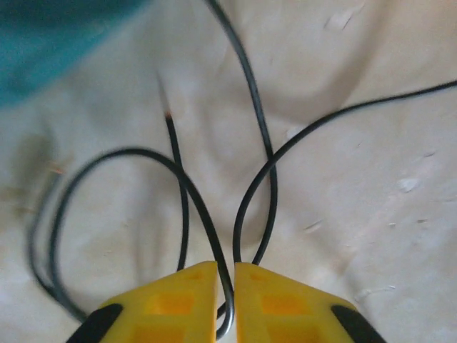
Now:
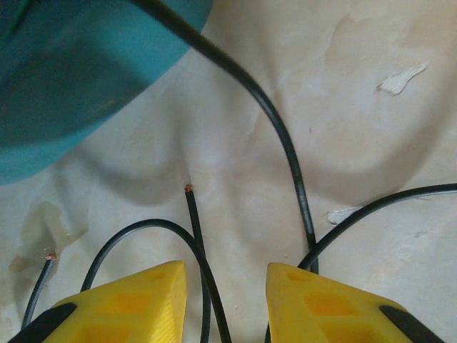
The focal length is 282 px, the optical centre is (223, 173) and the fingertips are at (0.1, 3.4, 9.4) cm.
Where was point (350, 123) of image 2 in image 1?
[303, 54]
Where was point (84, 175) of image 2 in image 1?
[72, 103]
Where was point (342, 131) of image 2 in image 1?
[296, 62]
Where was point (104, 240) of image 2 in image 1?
[93, 165]
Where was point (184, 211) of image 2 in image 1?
[165, 135]
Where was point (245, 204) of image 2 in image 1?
[217, 127]
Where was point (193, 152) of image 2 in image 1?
[170, 82]
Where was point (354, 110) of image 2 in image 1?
[306, 43]
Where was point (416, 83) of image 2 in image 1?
[356, 20]
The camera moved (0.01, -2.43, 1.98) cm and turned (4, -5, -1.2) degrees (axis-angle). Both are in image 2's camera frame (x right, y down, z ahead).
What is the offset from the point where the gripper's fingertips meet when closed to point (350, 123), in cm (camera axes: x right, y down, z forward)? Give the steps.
Match in image 1: (303, 54)
Lens distortion: small
Without the rotation = (303, 54) rotated by (-4, 5, 1.2) degrees = (330, 75)
Parallax in y = 75 − 123 = -48 px
Pixels from centre = 75 − 173 = -98 px
Depth = (focal length × move down − pixels from centre × move ahead) / parallax = (282 × (-2.43) − (-98) × 1.98) / (-48) = (-685.26 − (-194.04)) / (-48) = -491.22 / (-48) = 10.2 cm
Right of the camera = (x − centre x) × depth / focal length = (350 − 223) × 10.2 / 282 = 4.6 cm
Down from the camera = (y − centre y) × depth / focal length = (123 − 173) × 10.2 / 282 = -1.8 cm
Offset = (right, down, depth) − fingertips = (4.6, -1.8, 10.2) − (0.1, 3.4, 9.4) = (4.5, -5.2, 0.8) cm
Between the fingers? no
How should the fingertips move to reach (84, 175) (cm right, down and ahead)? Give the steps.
Match in image 1: (72, 103)
Lens distortion: small
Without the rotation = (72, 103) rotated by (-4, 5, 1.2) degrees = (105, 123)
Parallax in y = 123 − 175 = -52 px
Pixels from centre = 123 − 173 = -50 px
Depth = (focal length × move down − pixels from centre × move ahead) / parallax = (282 × (-2.43) − (-50) × 1.98) / (-52) = (-685.26 − (-99)) / (-52) = -586.26 / (-52) = 11.3 cm
Right of the camera = (x − centre x) × depth / focal length = (84 − 223) × 11.3 / 282 = -5.6 cm
Down from the camera = (y − centre y) × depth / focal length = (175 − 173) × 11.3 / 282 = 0.1 cm
Offset = (right, down, depth) − fingertips = (-5.6, 0.1, 11.3) − (0.1, 3.4, 9.4) = (-5.7, -3.3, 1.9) cm
Between the fingers? no
